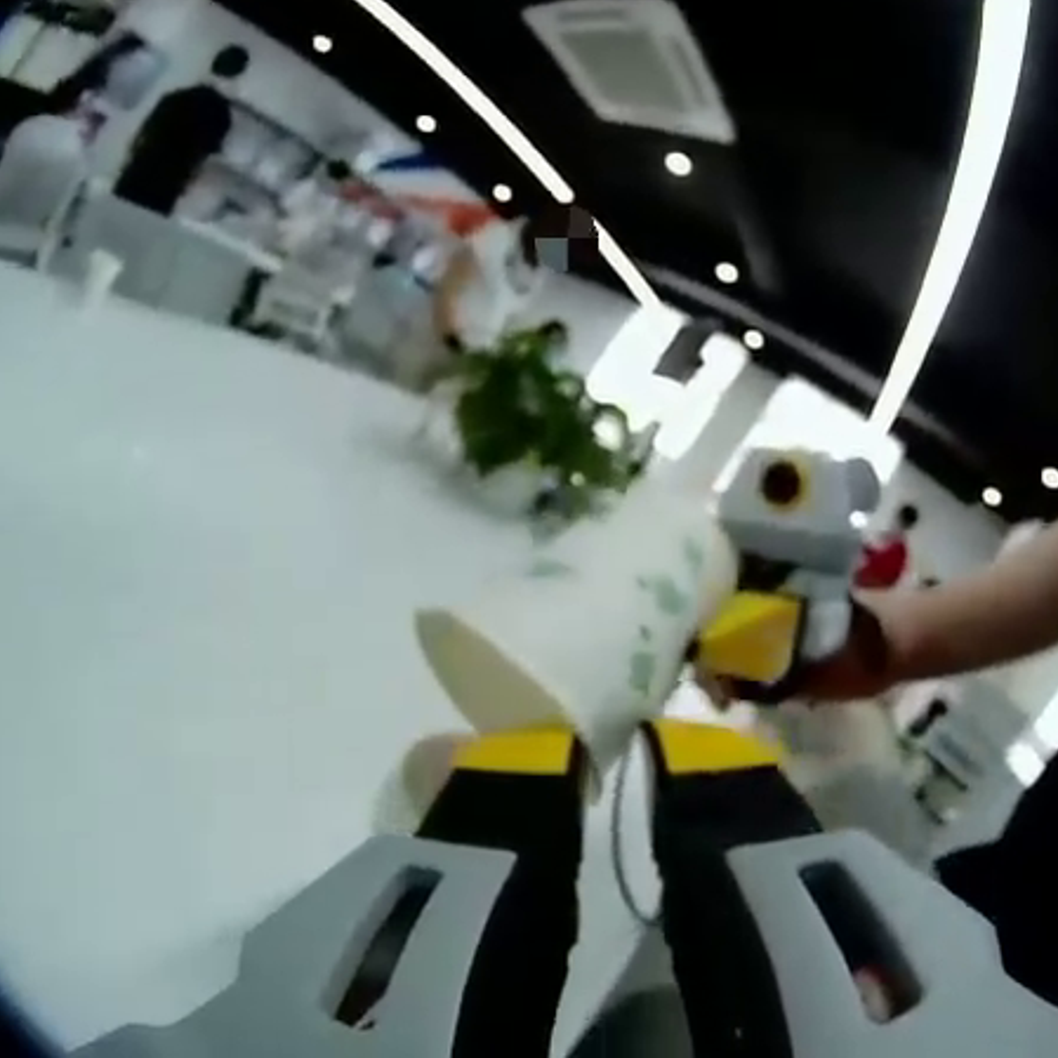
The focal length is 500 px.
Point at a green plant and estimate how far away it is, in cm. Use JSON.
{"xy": [529, 411], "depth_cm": 78.1}
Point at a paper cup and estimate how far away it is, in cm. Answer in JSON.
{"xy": [576, 644], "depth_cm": 11.1}
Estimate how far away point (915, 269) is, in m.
2.50
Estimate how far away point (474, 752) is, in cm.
9.4
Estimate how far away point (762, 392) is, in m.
5.20
